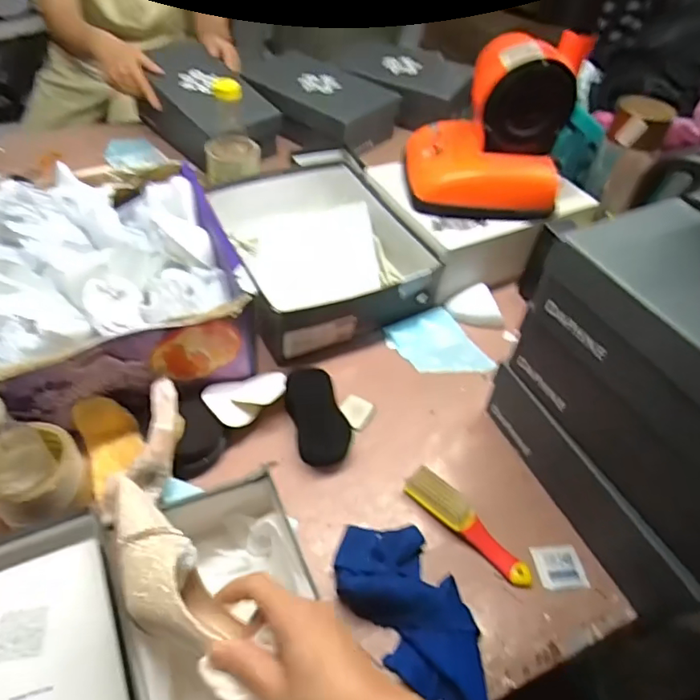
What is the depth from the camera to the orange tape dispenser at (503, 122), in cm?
76.0
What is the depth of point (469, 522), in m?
0.56
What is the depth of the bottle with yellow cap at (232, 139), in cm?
91.8
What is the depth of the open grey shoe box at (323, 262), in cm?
81.7
